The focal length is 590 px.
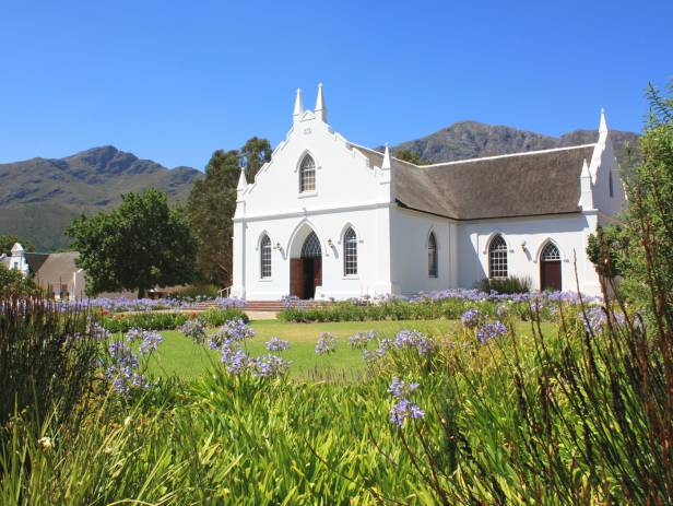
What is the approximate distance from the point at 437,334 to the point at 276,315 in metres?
16.6

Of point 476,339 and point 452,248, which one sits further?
point 452,248

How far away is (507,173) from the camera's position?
38.1 metres

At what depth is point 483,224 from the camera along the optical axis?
36.3m

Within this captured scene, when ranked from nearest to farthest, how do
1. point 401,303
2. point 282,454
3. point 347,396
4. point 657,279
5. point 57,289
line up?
point 657,279 → point 282,454 → point 347,396 → point 401,303 → point 57,289

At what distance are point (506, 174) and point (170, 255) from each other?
83.5 feet

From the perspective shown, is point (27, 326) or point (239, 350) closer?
point (27, 326)

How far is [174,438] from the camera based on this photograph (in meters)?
4.36

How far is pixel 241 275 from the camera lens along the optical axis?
37281 mm

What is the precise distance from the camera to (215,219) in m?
58.1

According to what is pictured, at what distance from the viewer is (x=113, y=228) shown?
44.6 meters

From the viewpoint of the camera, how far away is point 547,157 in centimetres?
3728

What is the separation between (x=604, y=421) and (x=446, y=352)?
19.4 feet

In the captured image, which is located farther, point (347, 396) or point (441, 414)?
point (347, 396)

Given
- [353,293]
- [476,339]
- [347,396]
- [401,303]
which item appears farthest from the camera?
[353,293]

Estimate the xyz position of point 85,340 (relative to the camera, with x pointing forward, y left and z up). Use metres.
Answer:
(5.57, 2.36, -0.82)

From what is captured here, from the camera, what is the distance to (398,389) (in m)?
5.21

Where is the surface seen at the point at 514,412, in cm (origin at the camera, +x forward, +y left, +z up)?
(520, -156, -140)

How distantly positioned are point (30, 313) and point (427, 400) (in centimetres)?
381

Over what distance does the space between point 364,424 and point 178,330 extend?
1676 cm

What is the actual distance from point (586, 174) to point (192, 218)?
126 feet

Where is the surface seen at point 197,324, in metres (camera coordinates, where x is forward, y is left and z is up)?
(9.80, 2.30, -1.17)

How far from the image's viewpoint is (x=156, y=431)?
466 cm
